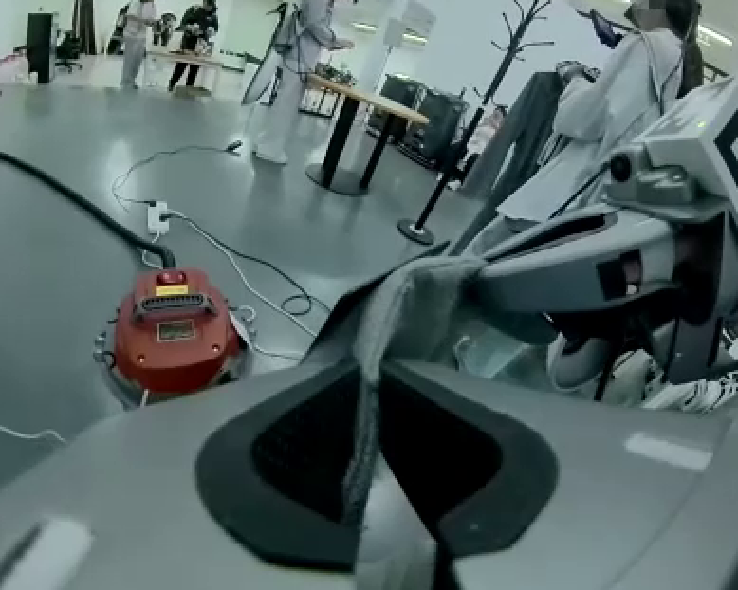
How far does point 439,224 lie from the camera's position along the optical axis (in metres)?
2.370

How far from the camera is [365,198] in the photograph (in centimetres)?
220.3

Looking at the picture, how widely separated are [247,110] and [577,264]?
3.954 metres

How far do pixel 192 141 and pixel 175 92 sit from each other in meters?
1.936

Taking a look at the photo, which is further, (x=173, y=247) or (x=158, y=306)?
(x=173, y=247)

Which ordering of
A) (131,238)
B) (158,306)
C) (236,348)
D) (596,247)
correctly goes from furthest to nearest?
(131,238) > (236,348) > (158,306) > (596,247)

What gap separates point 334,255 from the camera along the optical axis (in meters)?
1.523

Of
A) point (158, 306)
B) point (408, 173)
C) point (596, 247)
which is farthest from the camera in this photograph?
point (408, 173)

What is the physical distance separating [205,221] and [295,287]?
1.930ft

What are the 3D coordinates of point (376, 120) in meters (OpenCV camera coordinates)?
(0.135, -2.848, 4.113)

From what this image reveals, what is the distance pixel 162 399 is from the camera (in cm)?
42.7

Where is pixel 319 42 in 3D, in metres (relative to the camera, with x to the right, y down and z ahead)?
(-0.346, -1.703, 1.454)

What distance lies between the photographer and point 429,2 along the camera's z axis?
3.280 meters

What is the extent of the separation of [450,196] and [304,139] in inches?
71.99

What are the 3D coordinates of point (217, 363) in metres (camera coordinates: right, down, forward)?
(-0.249, 0.122, 0.455)

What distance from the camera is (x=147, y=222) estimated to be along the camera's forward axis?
109.5cm

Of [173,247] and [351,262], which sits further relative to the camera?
[351,262]

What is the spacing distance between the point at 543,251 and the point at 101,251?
4.589 ft

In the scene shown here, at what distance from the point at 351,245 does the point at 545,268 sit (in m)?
1.559

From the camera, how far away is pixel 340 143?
6.586 feet

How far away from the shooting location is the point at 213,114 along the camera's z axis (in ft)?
8.001

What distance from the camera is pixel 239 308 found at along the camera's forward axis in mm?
1043

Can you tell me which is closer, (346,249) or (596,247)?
(596,247)
